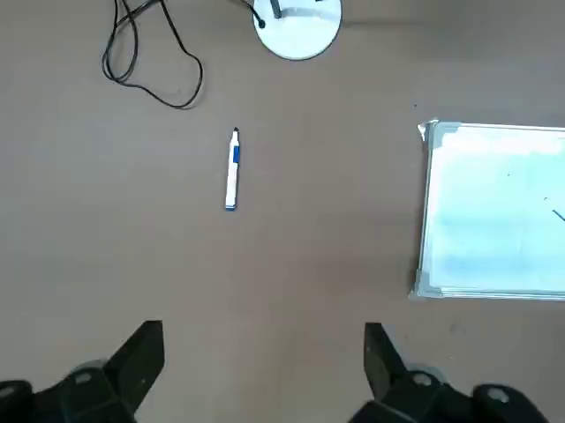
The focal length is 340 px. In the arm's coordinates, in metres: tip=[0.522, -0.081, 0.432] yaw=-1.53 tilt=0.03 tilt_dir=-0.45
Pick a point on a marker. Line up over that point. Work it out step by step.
Marker: pixel (234, 144)
Spot straight below the gripper: (280, 220)
Offset right in the picture: about -0.075 m
Offset up in the picture: about 0.126 m
Picture right, in the arm's axes = (cos(yaw), sin(yaw)) = (cos(-1.53), sin(-1.53)) = (0.041, -0.999)
Picture up, in the arm's axes = (-sin(yaw), cos(yaw)) = (0.999, 0.041)
Move = offset right * picture right + offset up * picture up = -0.075 * (0.041, -0.999) + 0.126 * (0.999, 0.041) = (0.123, 0.080) m
New position = tip + move = (0.522, -0.081) + (0.123, 0.080) = (0.645, -0.001) m
Length of the move = sqrt(0.123^2 + 0.080^2) = 0.147 m
Lined up to begin with (within 0.02 m)? 0.147 >= 0.02, so no
